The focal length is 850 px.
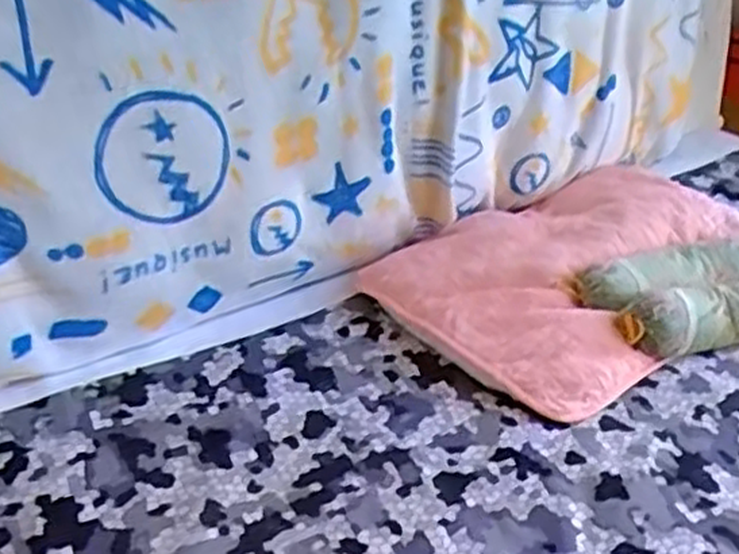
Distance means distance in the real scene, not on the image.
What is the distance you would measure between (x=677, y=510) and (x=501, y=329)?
0.318m

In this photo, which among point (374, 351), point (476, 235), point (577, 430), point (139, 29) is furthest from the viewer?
point (476, 235)

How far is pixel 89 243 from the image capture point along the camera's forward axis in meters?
1.004

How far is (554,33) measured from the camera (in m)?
1.353

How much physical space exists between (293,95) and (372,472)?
488 mm

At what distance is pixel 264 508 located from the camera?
89.7 cm

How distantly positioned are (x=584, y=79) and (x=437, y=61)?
1.183 ft

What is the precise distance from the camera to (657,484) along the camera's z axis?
3.115 ft

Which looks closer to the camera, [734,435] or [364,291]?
[734,435]

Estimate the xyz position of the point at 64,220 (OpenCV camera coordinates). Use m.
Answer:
(-0.351, -0.064, 0.982)

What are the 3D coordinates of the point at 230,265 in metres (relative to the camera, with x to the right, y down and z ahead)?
(-0.186, -0.015, 1.137)

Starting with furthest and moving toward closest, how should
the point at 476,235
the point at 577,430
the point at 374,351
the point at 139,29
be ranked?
the point at 476,235 > the point at 374,351 > the point at 577,430 > the point at 139,29

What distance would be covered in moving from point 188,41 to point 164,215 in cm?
21.4

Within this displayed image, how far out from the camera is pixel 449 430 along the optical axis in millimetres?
1015

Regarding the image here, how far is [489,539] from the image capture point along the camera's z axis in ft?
2.872

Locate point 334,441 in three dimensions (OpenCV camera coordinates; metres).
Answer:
(-0.041, 0.193, 0.996)

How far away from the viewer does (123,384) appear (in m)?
1.039

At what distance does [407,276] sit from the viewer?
3.950ft

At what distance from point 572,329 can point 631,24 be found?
65.0cm

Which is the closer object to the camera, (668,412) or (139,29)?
(139,29)

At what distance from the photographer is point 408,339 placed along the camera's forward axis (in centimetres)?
115.1

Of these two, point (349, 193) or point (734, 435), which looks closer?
point (734, 435)

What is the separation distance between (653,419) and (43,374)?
74.8 cm
